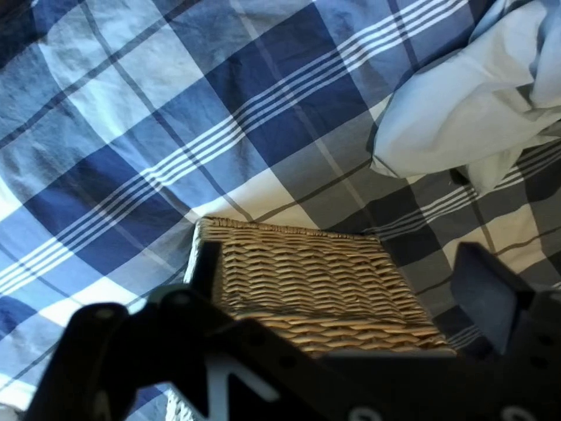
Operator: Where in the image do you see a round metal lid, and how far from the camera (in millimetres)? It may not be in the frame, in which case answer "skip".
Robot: skip
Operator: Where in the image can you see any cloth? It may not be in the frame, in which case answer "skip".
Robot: column 484, row 105
